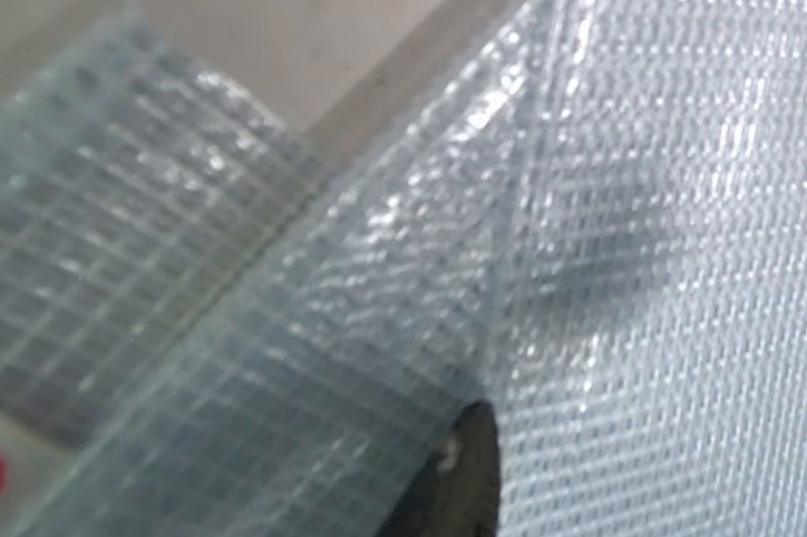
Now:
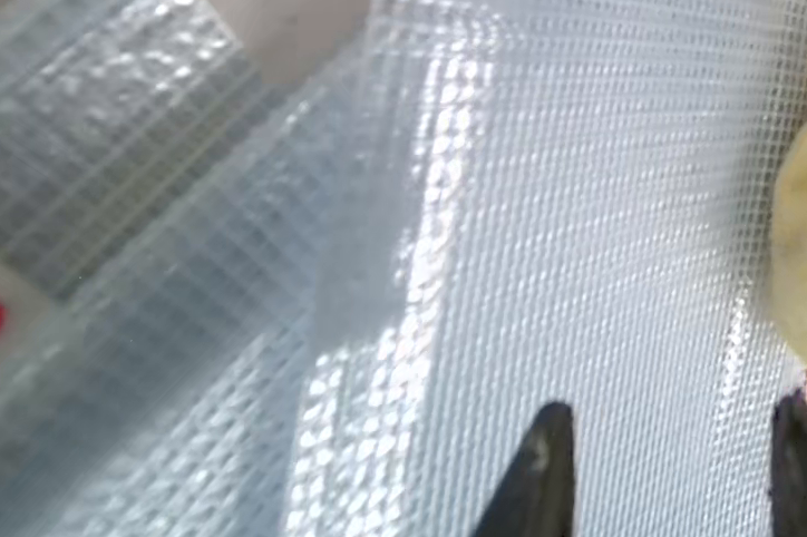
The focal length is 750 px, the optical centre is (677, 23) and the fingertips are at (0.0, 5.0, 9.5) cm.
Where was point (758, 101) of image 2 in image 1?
out of view
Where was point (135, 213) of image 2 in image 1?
[170, 334]
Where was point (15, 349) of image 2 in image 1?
[20, 505]
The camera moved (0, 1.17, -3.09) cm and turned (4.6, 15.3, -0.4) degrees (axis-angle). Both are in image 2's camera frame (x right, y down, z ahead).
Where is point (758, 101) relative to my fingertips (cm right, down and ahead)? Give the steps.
In image 1: out of view, so can't triangulate
Depth ≈ 18.9 cm
Right of the camera = (x - centre x) × depth / focal length = (758 - 677) × 18.9 / 750 = 2.0 cm
Down from the camera = (y - centre y) × depth / focal length = (101 - 23) × 18.9 / 750 = 2.0 cm
Offset = (right, down, depth) - fingertips = (2.0, 2.0, 18.9) - (0.0, 5.0, 9.5) = (2.0, -3.0, 9.4) cm
Between the fingers? no
